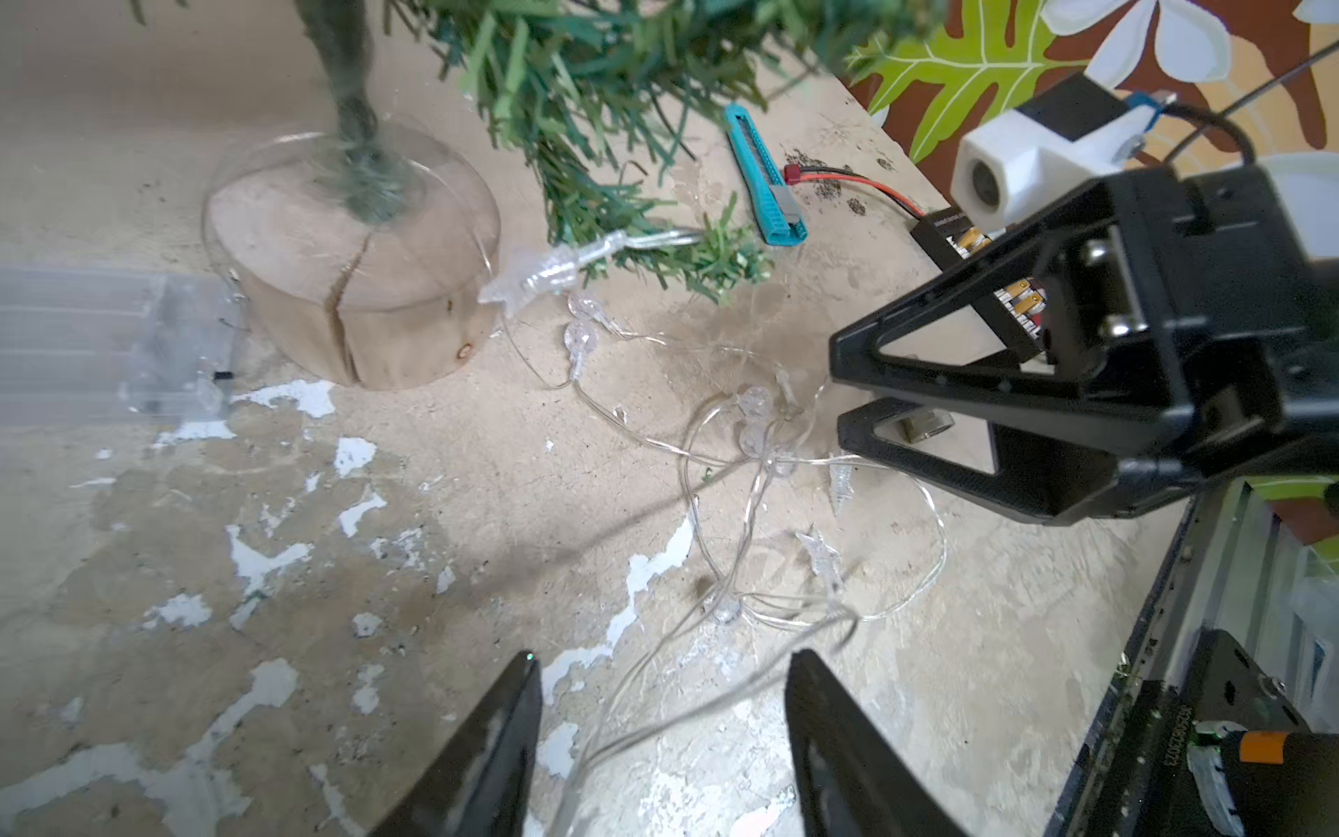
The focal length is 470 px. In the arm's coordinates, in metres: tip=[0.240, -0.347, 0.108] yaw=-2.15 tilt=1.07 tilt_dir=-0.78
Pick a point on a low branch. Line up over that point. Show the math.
Low branch: pixel (592, 210)
Where the gripper would land: (577, 703)
Offset right in the picture ≈ -0.027 m (as if seen from straight overhead; perspective puts the point's pixel right of the landing spot)
Offset up in the picture ≈ 0.100 m
Picture right, in the arm's axes = (cos(yaw), sin(yaw)) = (cos(-2.15), sin(-2.15)) = (-0.547, -0.837)
Picture up, in the arm's axes = (-sin(yaw), cos(yaw)) = (0.837, -0.547)
Move = offset right × picture right + offset up × picture up = -0.027 × (-0.547, -0.837) + 0.100 × (0.837, -0.547) = (0.098, -0.032) m
New position = tip + move = (0.240, -0.347) + (0.098, -0.032) = (0.338, -0.379) m
Length of the move = √(0.098² + (-0.032)²) = 0.103 m
Lined up before the move (within 0.02 m)? 0.103 ≥ 0.02, so no
